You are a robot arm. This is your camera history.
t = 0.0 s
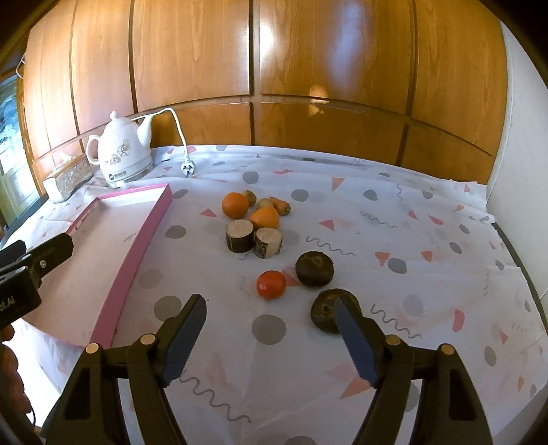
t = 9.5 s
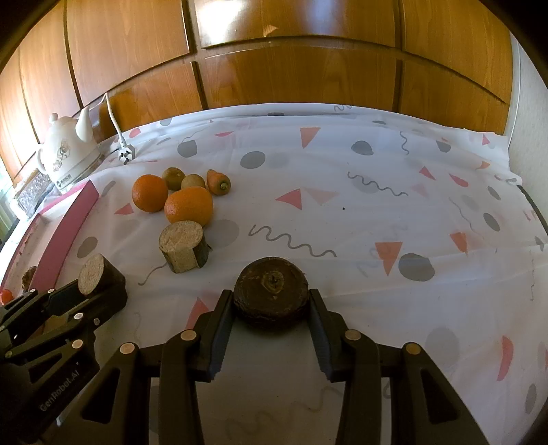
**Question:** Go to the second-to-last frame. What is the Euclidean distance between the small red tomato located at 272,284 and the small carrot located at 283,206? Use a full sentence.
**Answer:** The segment joining the small red tomato located at 272,284 and the small carrot located at 283,206 has a length of 0.148 m.

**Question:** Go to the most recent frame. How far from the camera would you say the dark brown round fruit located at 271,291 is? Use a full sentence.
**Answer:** The dark brown round fruit located at 271,291 appears at a camera distance of 0.105 m.

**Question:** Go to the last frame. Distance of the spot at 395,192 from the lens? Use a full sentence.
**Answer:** The depth of the spot at 395,192 is 0.181 m.

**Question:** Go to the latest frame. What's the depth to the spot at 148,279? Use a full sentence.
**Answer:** The depth of the spot at 148,279 is 0.137 m.

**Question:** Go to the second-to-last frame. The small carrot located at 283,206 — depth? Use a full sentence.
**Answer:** The depth at the small carrot located at 283,206 is 0.312 m.

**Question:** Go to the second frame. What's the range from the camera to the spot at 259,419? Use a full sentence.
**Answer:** From where the picture was taken, the spot at 259,419 is about 0.075 m away.

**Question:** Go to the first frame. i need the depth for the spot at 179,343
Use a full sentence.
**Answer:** The estimated depth of the spot at 179,343 from the camera is 0.072 m.

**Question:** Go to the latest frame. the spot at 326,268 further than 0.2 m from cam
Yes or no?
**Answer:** No.

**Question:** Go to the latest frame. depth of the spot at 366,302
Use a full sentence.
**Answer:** The spot at 366,302 appears at a camera distance of 0.114 m.

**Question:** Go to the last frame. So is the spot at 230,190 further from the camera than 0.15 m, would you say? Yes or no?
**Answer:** Yes.

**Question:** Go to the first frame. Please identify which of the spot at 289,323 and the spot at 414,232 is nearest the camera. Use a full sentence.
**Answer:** Out of the spot at 289,323 and the spot at 414,232, closest to the camera is the spot at 289,323.

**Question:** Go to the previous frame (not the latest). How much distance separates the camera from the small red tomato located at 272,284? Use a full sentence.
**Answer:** The distance from the camera to the small red tomato located at 272,284 is 0.198 m.

